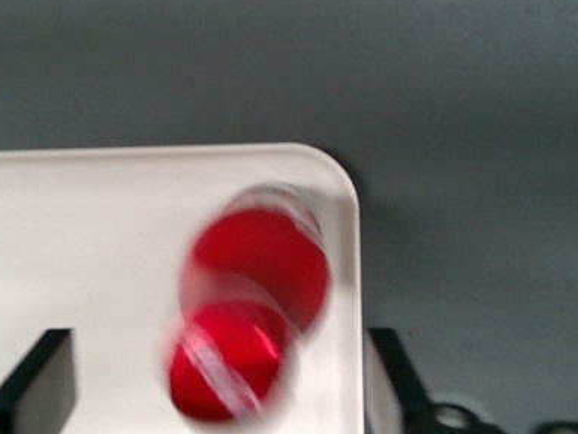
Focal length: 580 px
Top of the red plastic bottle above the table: 168 millimeters
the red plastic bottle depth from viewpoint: 166 millimeters
